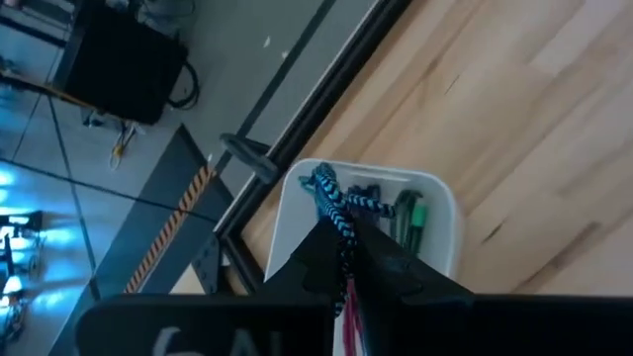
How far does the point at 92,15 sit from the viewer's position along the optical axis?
170.0cm

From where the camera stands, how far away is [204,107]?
6.383ft

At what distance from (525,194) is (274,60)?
159.0 centimetres

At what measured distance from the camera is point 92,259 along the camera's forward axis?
98.88 inches

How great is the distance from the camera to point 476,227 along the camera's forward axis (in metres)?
0.257

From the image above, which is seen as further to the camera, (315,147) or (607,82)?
(315,147)

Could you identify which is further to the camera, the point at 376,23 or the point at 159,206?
the point at 159,206

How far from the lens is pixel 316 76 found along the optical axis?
1463 mm

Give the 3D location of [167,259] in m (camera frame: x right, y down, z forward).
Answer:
(-0.915, 0.473, 1.926)

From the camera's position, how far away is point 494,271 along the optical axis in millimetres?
245

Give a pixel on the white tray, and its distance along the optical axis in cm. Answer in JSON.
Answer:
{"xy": [440, 202], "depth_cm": 21.4}

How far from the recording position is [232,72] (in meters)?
1.836

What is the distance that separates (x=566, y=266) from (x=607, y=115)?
0.359 ft

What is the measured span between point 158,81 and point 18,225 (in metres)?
2.598

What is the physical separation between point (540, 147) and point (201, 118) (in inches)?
76.82

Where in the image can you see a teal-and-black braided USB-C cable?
(335, 210)

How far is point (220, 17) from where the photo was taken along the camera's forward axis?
199.6 centimetres

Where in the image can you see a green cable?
(412, 220)

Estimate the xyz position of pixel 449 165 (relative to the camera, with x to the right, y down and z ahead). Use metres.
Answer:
(0.113, -0.014, 0.276)

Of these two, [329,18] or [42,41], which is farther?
[42,41]
